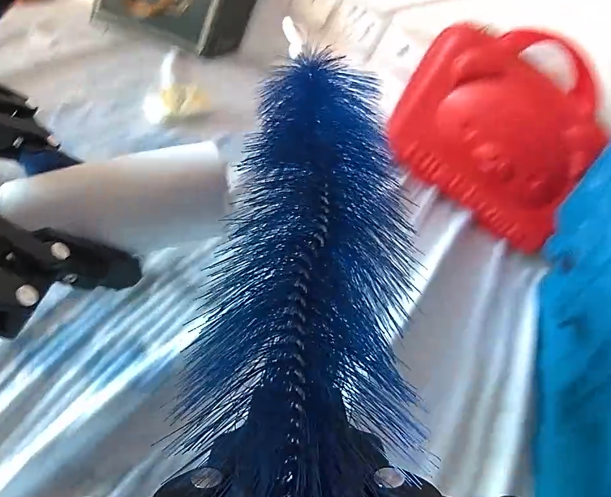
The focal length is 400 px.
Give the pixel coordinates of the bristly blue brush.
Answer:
(305, 305)

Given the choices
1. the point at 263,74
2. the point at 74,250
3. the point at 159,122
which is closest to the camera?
the point at 74,250

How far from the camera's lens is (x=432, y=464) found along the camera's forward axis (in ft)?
0.838

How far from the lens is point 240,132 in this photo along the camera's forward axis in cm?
46.2

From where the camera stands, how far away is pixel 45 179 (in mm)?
152

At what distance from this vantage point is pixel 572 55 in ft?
1.380

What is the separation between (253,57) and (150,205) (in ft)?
1.914

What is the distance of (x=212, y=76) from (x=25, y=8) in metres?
0.514

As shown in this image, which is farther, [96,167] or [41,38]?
[41,38]

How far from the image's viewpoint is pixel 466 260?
18.04 inches

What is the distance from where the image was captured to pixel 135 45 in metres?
0.550

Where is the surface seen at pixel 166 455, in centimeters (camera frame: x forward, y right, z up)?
(19.8, -8.0, -11.7)

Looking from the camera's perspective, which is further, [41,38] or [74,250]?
[41,38]

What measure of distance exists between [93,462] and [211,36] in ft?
1.960

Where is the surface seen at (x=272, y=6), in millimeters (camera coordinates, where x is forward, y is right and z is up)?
(604, -54, 421)

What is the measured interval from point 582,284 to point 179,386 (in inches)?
13.28

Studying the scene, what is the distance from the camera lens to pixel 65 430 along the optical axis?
0.183m

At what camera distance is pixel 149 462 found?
0.627 feet
